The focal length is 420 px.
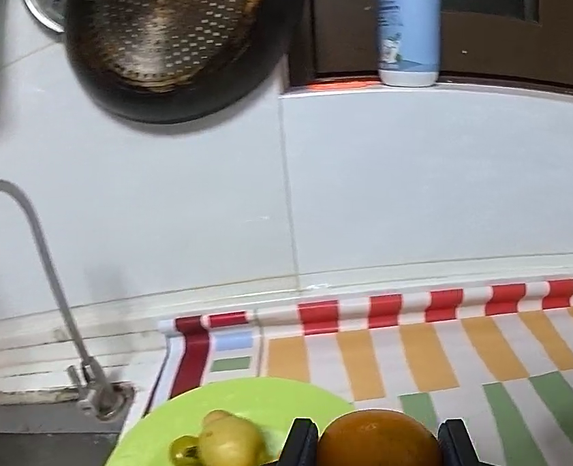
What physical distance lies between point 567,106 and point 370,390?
0.36 m

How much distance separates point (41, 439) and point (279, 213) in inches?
14.13

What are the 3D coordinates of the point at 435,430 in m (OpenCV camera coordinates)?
(0.115, 0.155, 0.288)

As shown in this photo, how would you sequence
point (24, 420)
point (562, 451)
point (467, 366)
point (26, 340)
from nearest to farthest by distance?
point (562, 451)
point (467, 366)
point (24, 420)
point (26, 340)

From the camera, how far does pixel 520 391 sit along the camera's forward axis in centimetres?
30.7

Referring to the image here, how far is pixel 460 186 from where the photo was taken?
1.323ft

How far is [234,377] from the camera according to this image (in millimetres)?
393

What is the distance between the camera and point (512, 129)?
0.38 metres

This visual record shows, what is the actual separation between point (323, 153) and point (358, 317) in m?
0.17

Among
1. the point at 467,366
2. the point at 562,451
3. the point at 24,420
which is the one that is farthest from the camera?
the point at 24,420

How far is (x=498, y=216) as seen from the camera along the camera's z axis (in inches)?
16.23

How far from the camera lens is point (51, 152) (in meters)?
0.40

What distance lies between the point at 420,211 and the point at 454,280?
8.8 centimetres

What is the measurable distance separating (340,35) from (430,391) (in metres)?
0.38

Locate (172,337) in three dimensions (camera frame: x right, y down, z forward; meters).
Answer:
(-0.133, 0.112, 0.454)

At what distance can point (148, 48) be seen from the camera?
0.32 metres

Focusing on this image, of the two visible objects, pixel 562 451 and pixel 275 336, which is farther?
pixel 275 336

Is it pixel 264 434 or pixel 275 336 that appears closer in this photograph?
pixel 264 434

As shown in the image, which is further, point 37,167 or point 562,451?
point 37,167

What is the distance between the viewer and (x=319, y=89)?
0.40m

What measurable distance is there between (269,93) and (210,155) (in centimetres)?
8.0

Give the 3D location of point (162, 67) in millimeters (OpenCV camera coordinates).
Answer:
(-111, -145, 333)

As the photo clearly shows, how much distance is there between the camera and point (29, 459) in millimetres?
340
